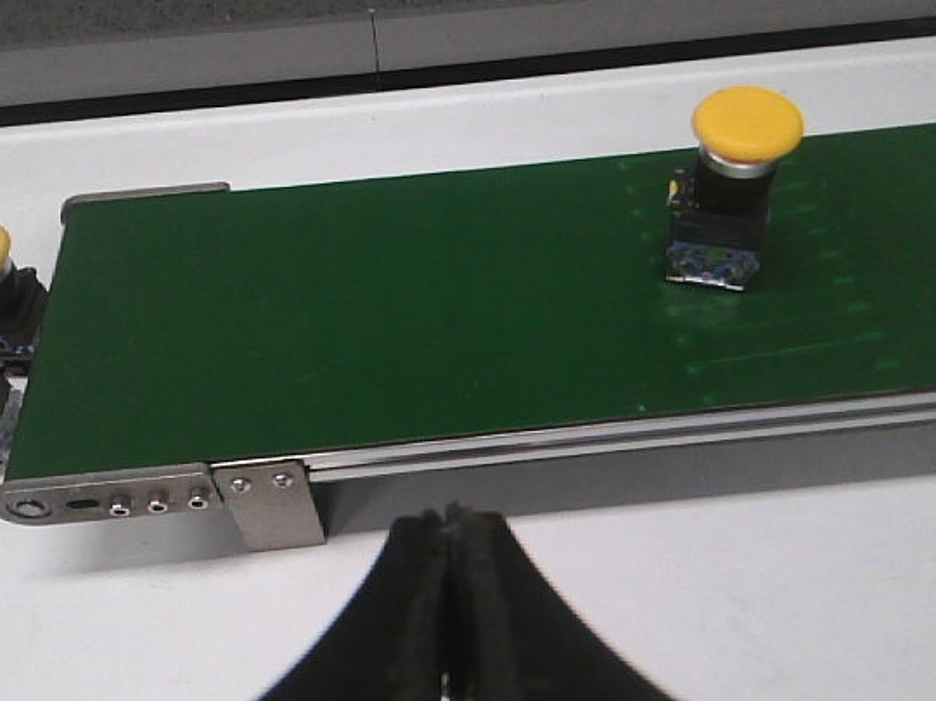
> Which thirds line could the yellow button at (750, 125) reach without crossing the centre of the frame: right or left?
Right.
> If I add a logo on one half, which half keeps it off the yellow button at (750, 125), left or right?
Left.
